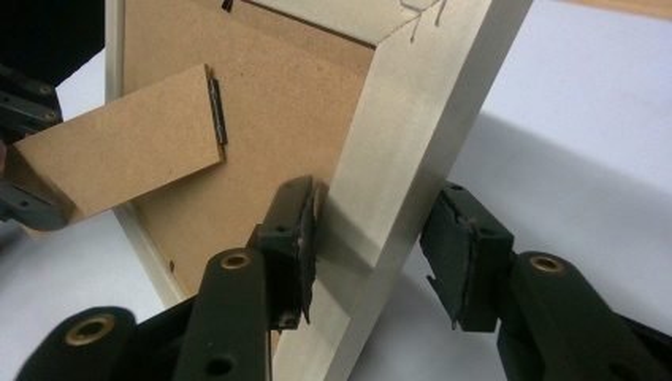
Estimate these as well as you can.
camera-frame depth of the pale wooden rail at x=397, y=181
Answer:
The estimated depth of the pale wooden rail at x=397, y=181 from the camera is 8.0 centimetres.
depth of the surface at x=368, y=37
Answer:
The estimated depth of the surface at x=368, y=37 from the camera is 8.4 centimetres.
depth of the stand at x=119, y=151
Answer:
The estimated depth of the stand at x=119, y=151 from the camera is 18.4 centimetres.
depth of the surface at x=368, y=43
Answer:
The estimated depth of the surface at x=368, y=43 from the camera is 8.9 centimetres.
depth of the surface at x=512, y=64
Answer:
The estimated depth of the surface at x=512, y=64 from the camera is 22.7 centimetres.
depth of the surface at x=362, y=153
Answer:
The estimated depth of the surface at x=362, y=153 from the camera is 8.6 centimetres.
